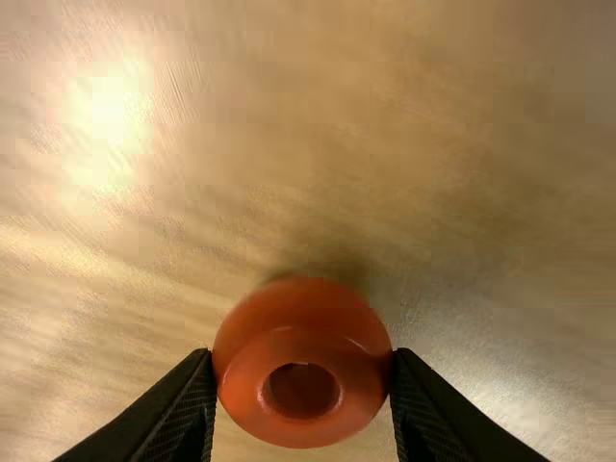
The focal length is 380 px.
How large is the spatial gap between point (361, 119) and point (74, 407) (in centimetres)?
12.8

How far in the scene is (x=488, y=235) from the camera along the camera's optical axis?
9.9cm

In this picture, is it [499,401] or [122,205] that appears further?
[499,401]

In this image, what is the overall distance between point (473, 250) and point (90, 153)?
102 millimetres

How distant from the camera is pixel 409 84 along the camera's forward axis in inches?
3.36

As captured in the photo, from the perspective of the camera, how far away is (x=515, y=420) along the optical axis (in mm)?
123

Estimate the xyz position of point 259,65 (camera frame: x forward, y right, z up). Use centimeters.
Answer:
(8.4, -1.0, 3.8)

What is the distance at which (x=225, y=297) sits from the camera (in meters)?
0.106

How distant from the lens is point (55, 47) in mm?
83

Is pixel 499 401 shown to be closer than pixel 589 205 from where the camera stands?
No

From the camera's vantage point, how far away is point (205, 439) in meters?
0.084

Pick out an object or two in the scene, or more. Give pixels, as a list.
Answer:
- orange ring [289,332]

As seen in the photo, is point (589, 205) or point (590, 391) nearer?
point (589, 205)

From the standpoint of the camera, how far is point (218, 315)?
108 mm

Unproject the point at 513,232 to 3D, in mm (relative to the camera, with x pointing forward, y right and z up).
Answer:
(99, 56, 0)

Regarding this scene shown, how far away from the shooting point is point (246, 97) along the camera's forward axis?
0.285 feet

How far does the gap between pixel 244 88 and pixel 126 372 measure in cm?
9.3

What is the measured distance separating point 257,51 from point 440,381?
3.13 inches
